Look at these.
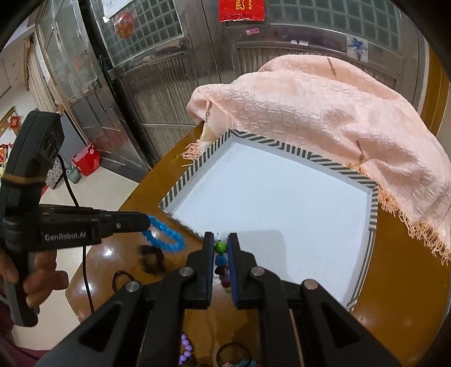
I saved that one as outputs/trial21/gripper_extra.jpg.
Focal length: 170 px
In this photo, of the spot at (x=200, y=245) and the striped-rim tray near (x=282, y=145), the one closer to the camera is the spot at (x=200, y=245).
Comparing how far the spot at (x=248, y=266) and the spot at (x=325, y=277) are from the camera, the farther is the spot at (x=325, y=277).
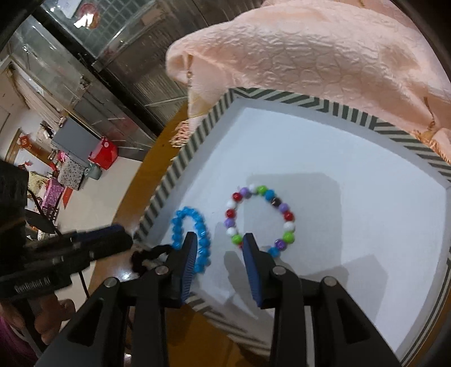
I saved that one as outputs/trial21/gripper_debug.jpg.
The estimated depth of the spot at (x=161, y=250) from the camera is 6.4 inches.
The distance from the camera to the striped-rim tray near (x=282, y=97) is 6.6 inches.
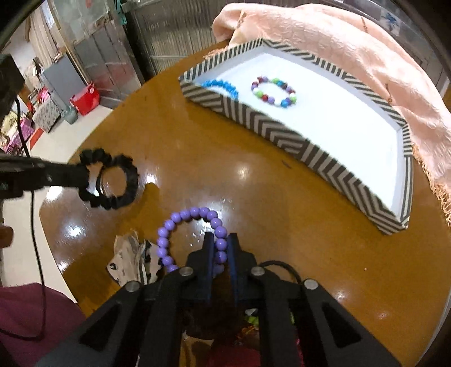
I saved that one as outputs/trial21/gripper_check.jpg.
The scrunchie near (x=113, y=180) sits 7.1 inches from the camera.
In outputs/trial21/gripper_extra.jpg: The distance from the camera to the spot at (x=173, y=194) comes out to 11.7 inches.
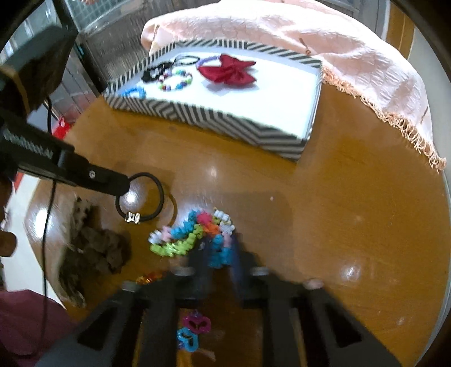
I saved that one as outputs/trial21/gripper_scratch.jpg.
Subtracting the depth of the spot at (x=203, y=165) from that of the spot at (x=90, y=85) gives 26.4 inches.
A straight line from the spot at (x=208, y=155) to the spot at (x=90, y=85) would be 54.7 inches long.
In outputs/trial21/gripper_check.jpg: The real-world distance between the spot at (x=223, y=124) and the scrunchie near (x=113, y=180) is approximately 5.9 inches.
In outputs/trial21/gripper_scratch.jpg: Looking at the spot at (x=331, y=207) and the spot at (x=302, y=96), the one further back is the spot at (x=302, y=96).
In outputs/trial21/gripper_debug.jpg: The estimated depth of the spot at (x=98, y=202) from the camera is 75.4 inches.
